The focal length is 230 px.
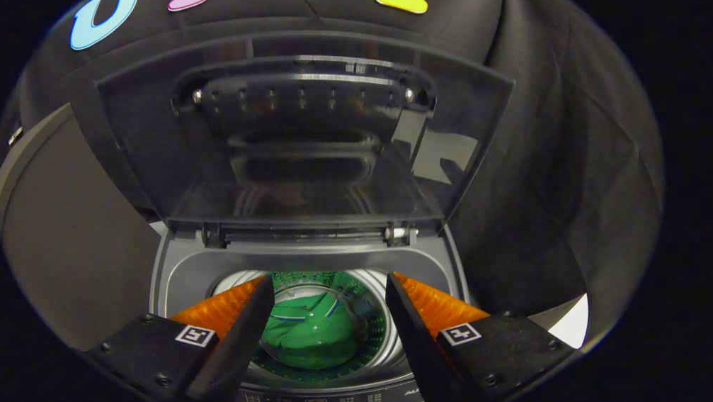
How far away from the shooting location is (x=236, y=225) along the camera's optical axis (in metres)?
0.253

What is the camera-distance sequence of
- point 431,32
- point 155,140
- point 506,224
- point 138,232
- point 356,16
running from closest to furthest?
point 155,140
point 138,232
point 356,16
point 431,32
point 506,224

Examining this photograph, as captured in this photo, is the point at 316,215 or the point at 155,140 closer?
the point at 155,140

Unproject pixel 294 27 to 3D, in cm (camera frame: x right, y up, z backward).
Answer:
(-12.9, 46.6, -38.0)

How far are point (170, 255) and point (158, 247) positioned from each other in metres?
0.024

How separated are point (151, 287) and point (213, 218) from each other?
0.491 feet

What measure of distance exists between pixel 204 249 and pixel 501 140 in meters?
0.771

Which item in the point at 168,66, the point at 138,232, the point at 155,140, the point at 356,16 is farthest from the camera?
the point at 356,16

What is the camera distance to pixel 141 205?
0.664m

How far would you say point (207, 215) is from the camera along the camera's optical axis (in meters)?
0.234

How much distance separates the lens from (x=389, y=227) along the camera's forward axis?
285 mm

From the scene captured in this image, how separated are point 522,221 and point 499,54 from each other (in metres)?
0.573

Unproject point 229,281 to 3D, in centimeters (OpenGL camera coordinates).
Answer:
(-18.6, -14.3, -29.0)

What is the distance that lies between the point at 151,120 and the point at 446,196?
331mm

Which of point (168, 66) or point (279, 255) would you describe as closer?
point (168, 66)

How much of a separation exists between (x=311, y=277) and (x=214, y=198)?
0.188 meters

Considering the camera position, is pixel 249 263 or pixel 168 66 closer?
pixel 168 66

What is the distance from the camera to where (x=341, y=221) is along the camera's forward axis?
0.889 feet

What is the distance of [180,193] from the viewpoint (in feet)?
0.667

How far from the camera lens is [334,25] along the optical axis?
0.401 m

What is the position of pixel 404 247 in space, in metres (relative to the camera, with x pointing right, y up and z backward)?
(0.061, -0.066, -0.280)

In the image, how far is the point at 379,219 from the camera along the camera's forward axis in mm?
282

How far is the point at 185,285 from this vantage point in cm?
23.2
